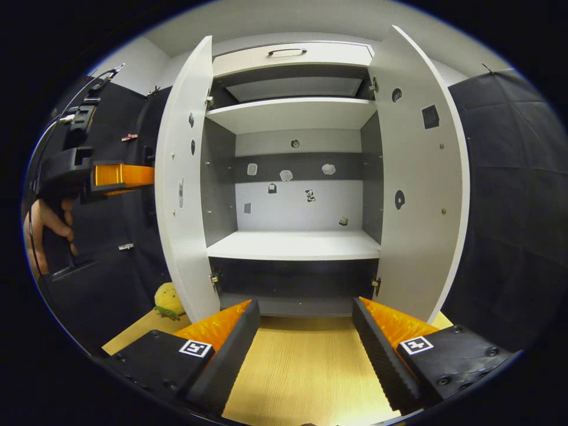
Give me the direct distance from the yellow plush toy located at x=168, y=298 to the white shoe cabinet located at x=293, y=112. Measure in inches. 36.1 in.
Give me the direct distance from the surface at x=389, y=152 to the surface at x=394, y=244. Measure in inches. 9.0 in.
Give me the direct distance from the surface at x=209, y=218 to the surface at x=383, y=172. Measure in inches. 20.4 in.
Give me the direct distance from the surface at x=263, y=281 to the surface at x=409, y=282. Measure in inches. 22.1 in.
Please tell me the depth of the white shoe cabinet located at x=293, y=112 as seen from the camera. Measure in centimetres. 50.8 cm.
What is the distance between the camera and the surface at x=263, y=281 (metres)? 0.706 m.
